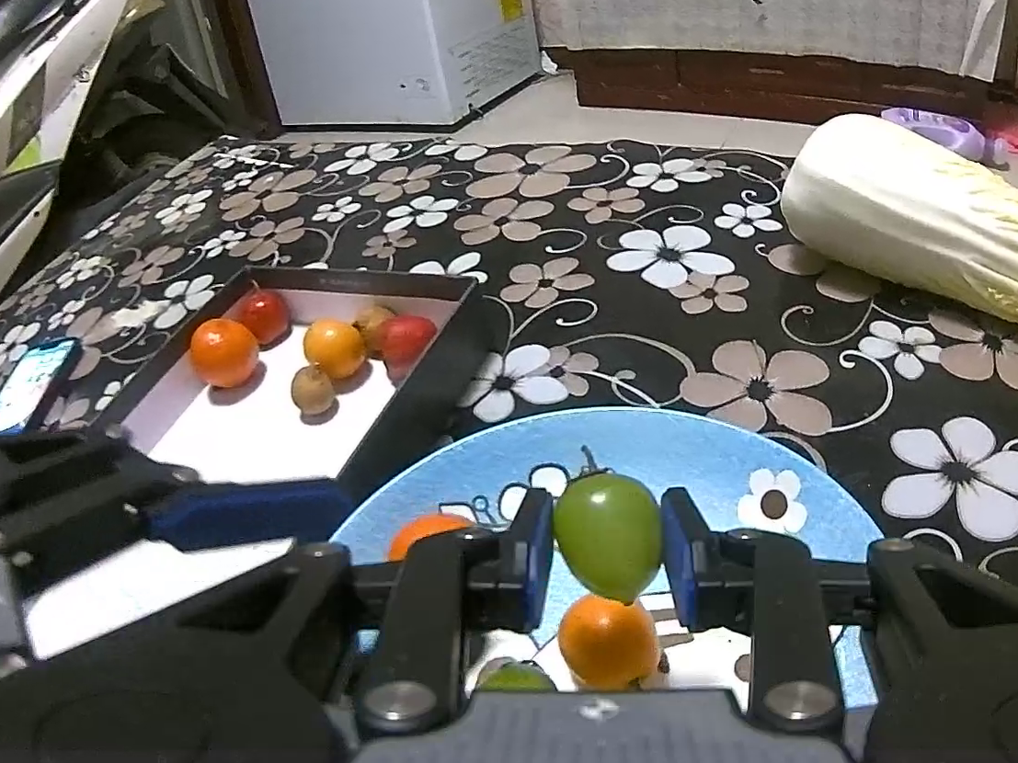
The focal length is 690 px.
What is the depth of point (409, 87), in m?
1.886
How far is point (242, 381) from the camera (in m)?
0.352
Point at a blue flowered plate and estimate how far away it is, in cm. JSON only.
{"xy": [741, 479], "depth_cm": 24.7}
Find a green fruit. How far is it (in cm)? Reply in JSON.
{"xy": [609, 525], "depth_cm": 13.7}
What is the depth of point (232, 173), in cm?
66.3
